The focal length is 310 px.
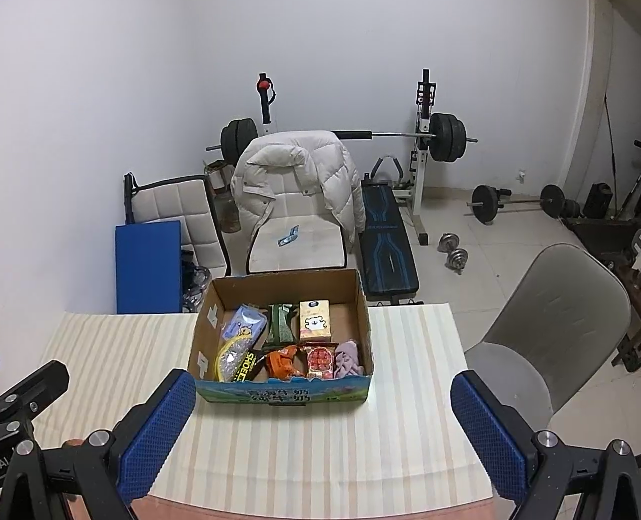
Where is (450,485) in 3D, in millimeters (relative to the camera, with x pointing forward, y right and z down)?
(387, 224, 381)

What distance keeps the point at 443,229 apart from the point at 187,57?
2.037 metres

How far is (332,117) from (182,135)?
97.0 cm

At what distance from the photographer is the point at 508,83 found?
5.363ft

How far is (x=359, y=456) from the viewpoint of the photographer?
1.477 ft

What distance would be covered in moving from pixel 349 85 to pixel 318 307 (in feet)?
5.559

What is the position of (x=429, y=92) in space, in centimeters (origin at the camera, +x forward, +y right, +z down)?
(152.7, 62.7, -99.4)

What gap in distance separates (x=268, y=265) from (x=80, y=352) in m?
0.803

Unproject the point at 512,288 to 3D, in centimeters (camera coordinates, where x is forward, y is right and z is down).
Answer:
(158.8, 115.2, 15.0)

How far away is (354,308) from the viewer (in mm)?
681

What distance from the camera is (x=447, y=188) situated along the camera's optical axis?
225.6 cm

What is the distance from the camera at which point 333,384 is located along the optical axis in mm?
469

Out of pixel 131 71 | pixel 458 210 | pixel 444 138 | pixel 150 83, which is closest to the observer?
pixel 131 71

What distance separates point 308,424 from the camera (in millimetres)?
504

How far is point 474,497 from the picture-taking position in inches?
14.13

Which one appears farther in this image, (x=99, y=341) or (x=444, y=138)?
(x=444, y=138)

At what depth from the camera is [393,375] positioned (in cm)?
56.7

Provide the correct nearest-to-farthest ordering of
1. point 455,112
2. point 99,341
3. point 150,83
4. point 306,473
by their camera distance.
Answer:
point 306,473
point 99,341
point 150,83
point 455,112

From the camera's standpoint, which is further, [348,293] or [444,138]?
[444,138]

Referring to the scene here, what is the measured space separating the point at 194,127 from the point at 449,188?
6.264 ft

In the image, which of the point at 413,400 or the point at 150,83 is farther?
the point at 150,83

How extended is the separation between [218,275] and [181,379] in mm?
1203

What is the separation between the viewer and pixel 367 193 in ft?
6.548
